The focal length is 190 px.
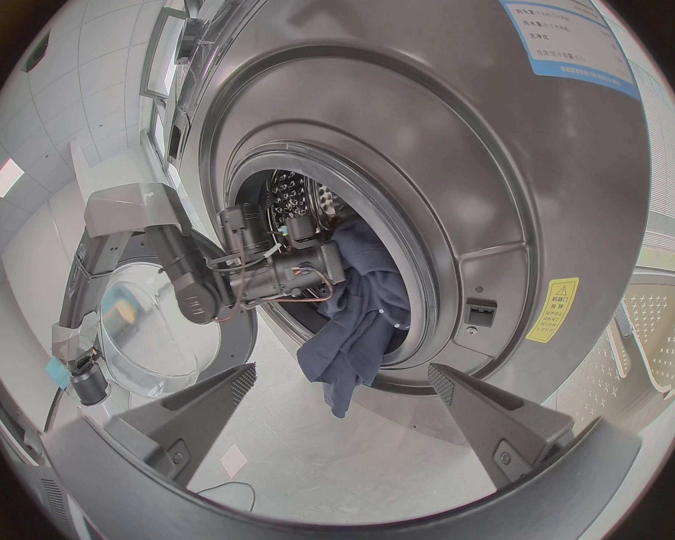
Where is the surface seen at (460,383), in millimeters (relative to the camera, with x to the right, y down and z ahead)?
(56, 52, 68)

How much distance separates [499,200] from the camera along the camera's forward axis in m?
0.072

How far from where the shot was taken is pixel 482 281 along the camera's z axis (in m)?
0.103

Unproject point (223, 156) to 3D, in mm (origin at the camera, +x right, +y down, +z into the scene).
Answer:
(-139, -139, 186)

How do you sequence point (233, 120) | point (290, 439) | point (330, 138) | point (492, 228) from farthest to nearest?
1. point (290, 439)
2. point (233, 120)
3. point (330, 138)
4. point (492, 228)

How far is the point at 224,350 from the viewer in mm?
365

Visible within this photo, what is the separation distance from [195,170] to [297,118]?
25.1cm

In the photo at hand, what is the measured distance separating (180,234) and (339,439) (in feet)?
1.954

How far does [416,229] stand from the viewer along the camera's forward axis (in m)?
0.114

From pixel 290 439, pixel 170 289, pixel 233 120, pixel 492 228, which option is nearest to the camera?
pixel 492 228

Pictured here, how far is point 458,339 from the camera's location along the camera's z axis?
14.2 cm

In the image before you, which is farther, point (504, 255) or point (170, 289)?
point (170, 289)

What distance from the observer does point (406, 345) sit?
0.189m

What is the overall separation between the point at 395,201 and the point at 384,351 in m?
0.196

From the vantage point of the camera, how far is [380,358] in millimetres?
232

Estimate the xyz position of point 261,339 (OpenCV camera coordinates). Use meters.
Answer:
(-0.393, 0.360, 0.902)

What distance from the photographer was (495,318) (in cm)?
10.8

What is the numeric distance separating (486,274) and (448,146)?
0.079 m

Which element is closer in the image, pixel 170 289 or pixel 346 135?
pixel 346 135

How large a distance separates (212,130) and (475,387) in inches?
12.40

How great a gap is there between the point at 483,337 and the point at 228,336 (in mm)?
440

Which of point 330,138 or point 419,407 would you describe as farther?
point 419,407

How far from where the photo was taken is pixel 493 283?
98mm
